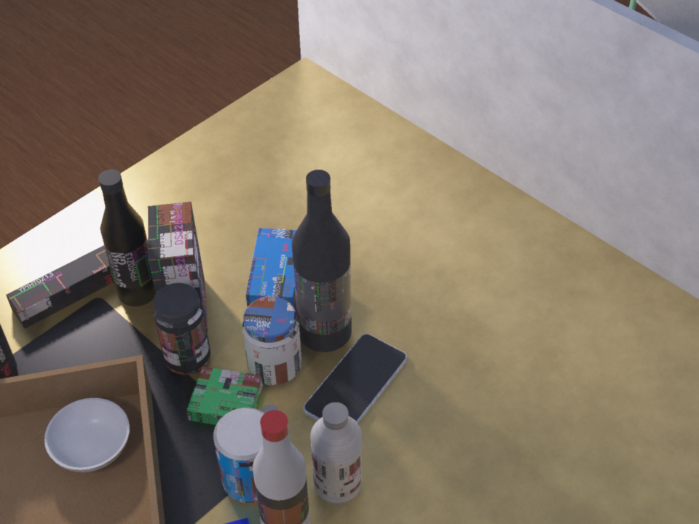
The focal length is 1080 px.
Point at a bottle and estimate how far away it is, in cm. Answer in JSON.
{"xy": [336, 455], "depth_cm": 126.7}
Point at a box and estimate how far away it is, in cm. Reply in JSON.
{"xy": [175, 248], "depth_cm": 141.3}
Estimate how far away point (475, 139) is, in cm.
172.4
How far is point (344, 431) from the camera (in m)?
1.261
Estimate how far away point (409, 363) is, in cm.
149.1
